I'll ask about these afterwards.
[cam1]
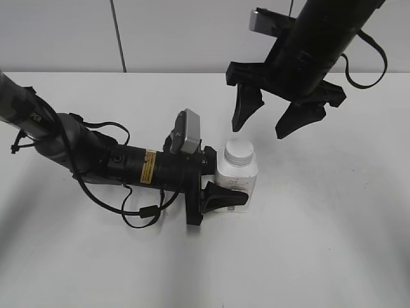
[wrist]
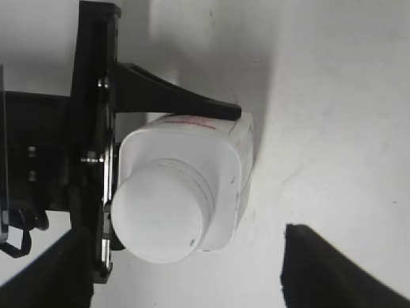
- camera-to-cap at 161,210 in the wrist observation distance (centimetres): 15.6
